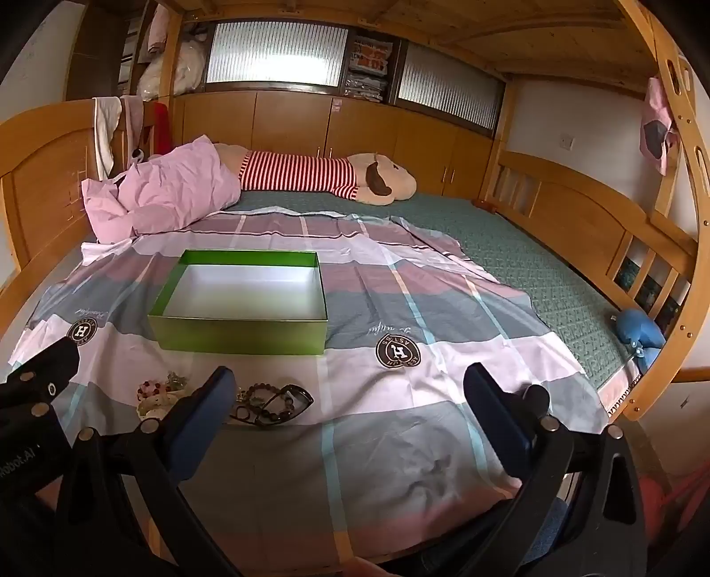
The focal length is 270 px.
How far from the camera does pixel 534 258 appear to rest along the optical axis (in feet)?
3.197

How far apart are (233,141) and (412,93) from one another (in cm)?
98.2

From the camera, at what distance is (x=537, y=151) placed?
112.1cm

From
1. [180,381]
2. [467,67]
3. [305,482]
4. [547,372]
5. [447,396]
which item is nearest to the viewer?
[305,482]

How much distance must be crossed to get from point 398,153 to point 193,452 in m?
1.539

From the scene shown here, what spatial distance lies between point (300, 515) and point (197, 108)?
5.010ft

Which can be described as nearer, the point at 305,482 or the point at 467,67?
the point at 305,482

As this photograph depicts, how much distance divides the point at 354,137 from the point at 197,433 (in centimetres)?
144.7

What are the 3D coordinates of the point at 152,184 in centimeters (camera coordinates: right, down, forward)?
(-59.6, -31.5, 62.0)

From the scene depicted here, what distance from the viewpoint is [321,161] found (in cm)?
113.6

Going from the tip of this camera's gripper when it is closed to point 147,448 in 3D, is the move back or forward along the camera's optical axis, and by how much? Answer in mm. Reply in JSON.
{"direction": "back", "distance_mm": 78}

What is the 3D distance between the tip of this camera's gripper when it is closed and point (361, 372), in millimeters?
283

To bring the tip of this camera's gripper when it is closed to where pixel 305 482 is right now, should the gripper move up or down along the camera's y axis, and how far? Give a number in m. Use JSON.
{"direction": "down", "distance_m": 0.177}

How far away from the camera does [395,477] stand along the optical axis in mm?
263

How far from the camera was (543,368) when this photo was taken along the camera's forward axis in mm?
437

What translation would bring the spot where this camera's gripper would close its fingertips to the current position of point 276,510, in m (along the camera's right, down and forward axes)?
(-0.079, 0.196, 0.082)

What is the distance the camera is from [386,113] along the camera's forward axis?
3.968 feet

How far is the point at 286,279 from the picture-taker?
0.551 m

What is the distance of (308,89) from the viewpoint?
1119 millimetres

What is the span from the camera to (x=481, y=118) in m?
1.331

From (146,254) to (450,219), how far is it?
1.154 meters

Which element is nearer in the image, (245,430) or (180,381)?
(245,430)

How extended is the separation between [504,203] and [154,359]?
1.773m

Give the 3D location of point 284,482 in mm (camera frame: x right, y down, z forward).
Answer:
(-73, 213, 242)

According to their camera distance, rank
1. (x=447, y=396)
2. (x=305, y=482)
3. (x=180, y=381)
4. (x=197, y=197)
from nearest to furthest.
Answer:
(x=305, y=482)
(x=180, y=381)
(x=447, y=396)
(x=197, y=197)

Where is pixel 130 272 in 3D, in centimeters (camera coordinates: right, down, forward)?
(-51.0, -3.9, 48.0)

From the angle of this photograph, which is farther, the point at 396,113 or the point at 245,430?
the point at 396,113
